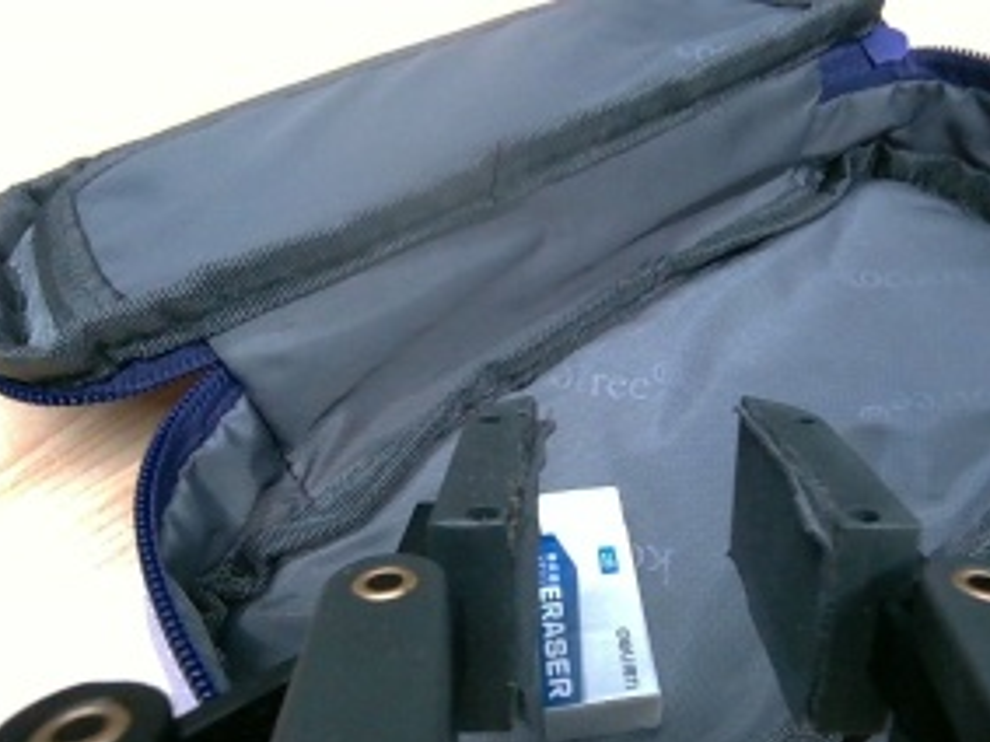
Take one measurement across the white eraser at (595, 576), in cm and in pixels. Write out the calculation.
Actual span ≈ 4.2 cm
Edges: (591, 488), (604, 732)
Apparent span = √((604 - 591)² + (732 - 488)²) = 244 px
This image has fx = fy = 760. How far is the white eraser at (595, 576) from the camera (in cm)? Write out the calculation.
Distance = focal length × actual span / apparent span = 760 × 4.2 / 244 = 13.1 cm
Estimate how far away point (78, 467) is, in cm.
15.8
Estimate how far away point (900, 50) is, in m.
0.19
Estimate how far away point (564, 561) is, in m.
0.13
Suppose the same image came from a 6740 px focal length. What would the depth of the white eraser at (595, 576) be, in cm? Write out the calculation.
Distance = focal length × actual span / apparent span = 6740 × 4.2 / 244 = 116.0 cm
